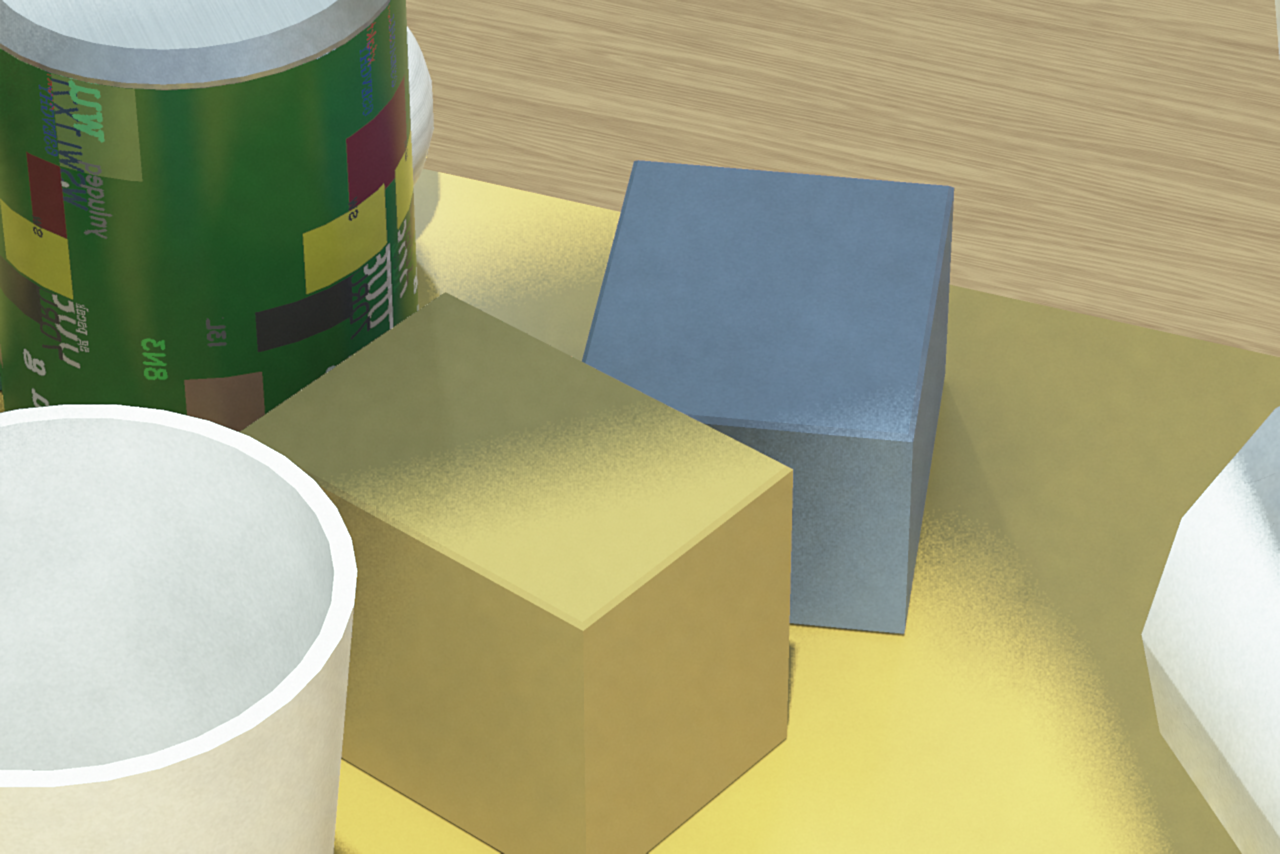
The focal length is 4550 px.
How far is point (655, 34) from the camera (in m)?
2.368
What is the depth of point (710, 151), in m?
2.283
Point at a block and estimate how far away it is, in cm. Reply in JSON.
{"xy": [796, 352], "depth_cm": 77.3}
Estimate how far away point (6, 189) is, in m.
0.756
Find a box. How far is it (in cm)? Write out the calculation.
Pixel: (545, 585)
Endpoints: (405, 794), (617, 380)
Size in the image = √((617 − 405)² + (794 − 380)²) = 465 px
Physical size ≈ 7.7 cm
Distance = focal length × physical size / size in the image = 4550 × 7.7 / 465 = 75.3 cm
